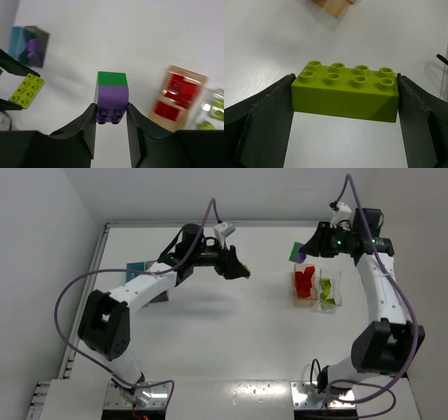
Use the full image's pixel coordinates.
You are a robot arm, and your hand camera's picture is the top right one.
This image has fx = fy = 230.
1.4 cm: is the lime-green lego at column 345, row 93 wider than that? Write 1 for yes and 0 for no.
1

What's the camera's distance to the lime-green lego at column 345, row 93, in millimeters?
It's 130 mm away.

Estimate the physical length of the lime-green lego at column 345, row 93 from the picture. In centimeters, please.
Roughly 6.3 cm at its longest.

